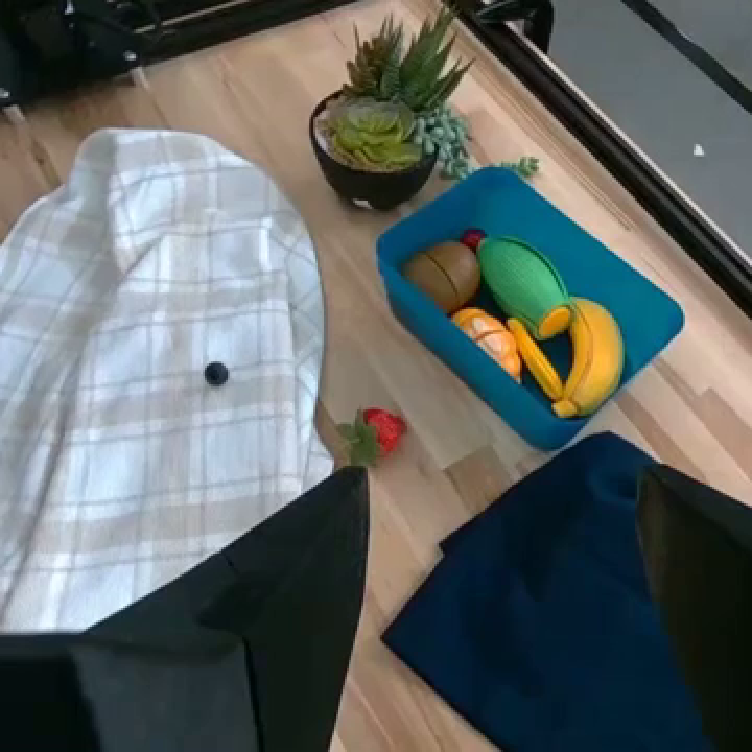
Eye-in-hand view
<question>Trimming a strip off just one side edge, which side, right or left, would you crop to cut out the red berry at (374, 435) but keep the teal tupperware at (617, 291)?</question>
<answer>Left</answer>
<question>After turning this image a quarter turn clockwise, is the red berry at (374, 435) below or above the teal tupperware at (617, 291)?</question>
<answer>Above</answer>
